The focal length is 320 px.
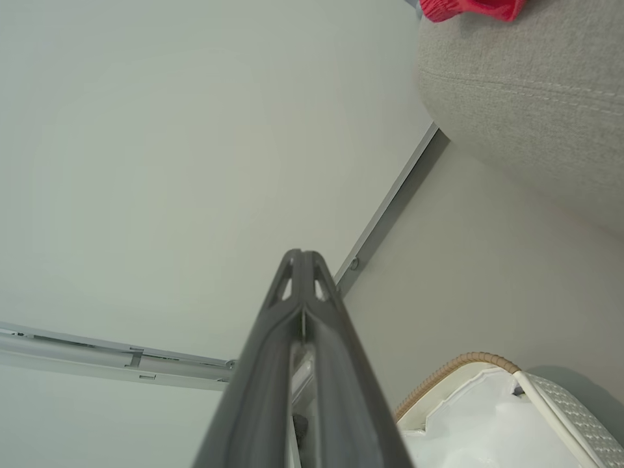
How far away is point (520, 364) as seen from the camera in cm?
47.6

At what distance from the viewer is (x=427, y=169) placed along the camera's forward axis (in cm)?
78.6

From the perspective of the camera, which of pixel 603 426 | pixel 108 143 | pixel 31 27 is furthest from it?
pixel 108 143

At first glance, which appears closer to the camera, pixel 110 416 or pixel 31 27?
pixel 31 27

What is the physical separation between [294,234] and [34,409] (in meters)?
0.636

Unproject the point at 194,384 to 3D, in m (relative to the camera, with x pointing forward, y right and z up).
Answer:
(0.786, -0.297, -0.382)

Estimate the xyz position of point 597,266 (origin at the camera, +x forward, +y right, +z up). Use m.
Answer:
(0.432, 0.376, -0.043)

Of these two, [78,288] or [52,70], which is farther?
[78,288]

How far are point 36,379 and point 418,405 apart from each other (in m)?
0.743

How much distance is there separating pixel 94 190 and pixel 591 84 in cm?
71.3

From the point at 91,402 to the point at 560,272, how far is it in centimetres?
89.2

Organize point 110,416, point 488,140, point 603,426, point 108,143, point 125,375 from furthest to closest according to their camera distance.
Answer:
1. point 125,375
2. point 110,416
3. point 108,143
4. point 603,426
5. point 488,140

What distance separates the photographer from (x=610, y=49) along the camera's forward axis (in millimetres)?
165

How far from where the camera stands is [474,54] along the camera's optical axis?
0.259 metres

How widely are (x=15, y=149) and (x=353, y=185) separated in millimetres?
653

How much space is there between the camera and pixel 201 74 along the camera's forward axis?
21.55 inches

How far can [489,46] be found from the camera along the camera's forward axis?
0.243 meters

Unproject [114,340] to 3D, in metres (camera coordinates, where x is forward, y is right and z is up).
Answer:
(0.801, -0.521, -0.281)

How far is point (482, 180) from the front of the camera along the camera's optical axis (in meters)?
0.634

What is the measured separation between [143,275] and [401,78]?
0.704 meters

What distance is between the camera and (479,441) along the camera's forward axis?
0.435 metres

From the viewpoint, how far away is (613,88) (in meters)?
0.167

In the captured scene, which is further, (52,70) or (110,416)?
(110,416)
